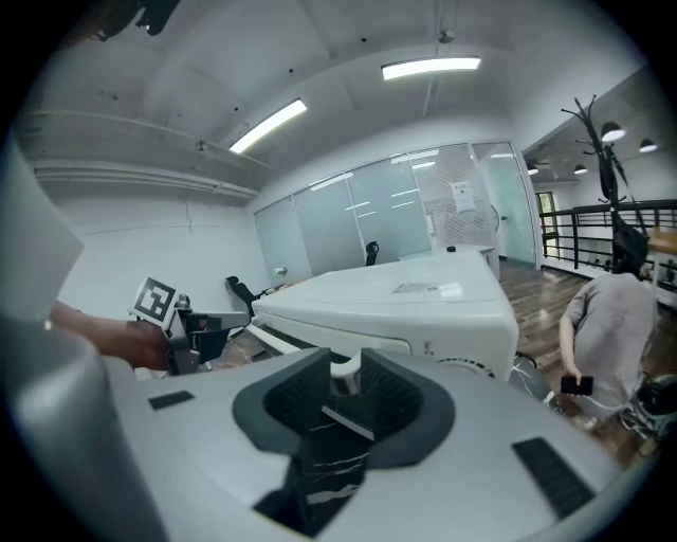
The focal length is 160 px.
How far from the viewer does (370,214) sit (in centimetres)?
256.1

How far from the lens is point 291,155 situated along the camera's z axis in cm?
278.3

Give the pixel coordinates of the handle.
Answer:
[345,365]

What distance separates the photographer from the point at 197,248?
7.104 ft

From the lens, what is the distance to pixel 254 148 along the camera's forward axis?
2.657 meters

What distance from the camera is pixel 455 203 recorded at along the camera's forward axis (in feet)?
7.009

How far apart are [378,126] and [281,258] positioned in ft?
10.394

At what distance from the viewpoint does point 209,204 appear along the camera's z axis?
95.95 inches

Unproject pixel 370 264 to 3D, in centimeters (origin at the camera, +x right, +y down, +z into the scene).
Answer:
(36.7, -7.4, 227.0)

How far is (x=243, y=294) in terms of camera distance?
8.751 feet

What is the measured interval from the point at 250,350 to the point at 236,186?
289.9cm

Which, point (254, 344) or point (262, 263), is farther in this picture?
point (262, 263)

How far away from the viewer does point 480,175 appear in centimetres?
190.8

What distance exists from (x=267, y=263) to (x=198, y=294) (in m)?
1.577

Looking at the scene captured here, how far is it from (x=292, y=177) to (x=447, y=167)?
111.79 inches

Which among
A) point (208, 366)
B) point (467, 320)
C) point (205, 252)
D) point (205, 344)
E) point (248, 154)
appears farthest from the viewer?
point (248, 154)

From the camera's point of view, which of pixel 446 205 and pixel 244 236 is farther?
pixel 244 236

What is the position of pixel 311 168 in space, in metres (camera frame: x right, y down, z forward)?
(-0.644, -1.918, 2.720)
